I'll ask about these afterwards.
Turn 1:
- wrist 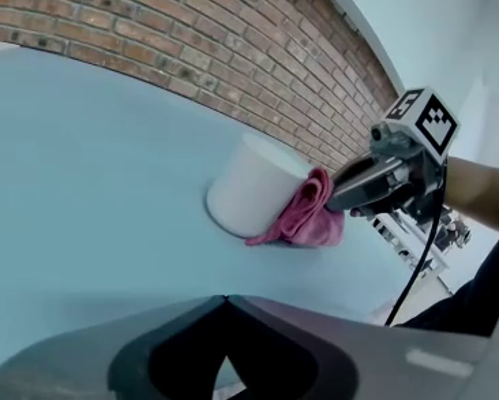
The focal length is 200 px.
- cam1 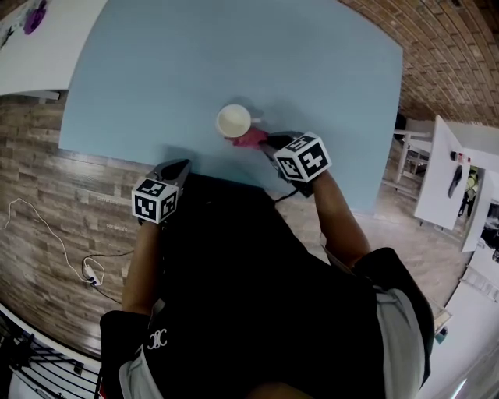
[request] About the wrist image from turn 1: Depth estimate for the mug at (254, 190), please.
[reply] About 18.8 centimeters.
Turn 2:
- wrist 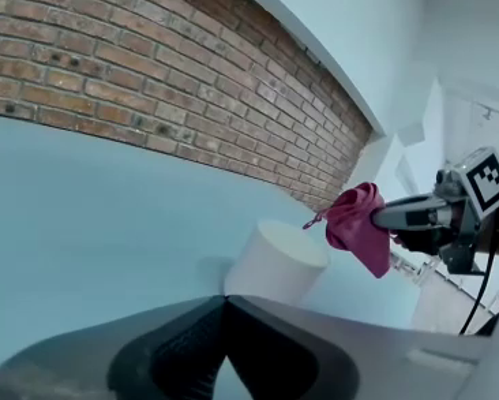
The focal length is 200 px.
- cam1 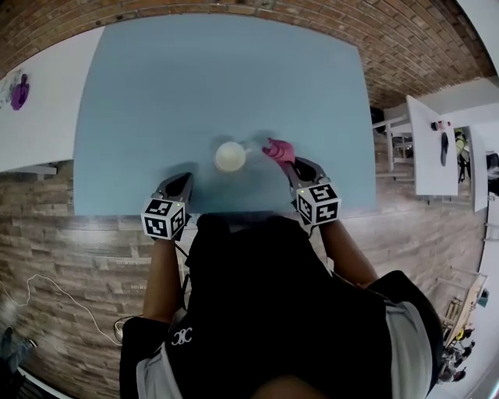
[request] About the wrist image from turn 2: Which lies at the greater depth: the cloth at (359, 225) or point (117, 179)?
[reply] Point (117, 179).
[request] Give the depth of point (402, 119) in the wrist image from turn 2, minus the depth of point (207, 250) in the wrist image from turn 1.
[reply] 104.4 centimeters.
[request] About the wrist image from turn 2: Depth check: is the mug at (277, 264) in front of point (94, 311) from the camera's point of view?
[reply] No.
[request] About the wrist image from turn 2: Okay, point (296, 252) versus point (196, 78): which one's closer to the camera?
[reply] Point (296, 252).
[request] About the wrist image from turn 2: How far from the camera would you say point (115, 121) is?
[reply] About 52.0 centimeters.
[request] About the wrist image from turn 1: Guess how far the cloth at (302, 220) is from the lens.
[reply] About 22.9 centimeters.
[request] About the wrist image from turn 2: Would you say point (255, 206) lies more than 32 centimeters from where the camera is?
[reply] Yes.
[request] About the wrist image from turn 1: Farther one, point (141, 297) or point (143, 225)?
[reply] Point (143, 225).
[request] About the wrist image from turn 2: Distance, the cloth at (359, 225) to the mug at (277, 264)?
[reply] About 16.8 centimeters.
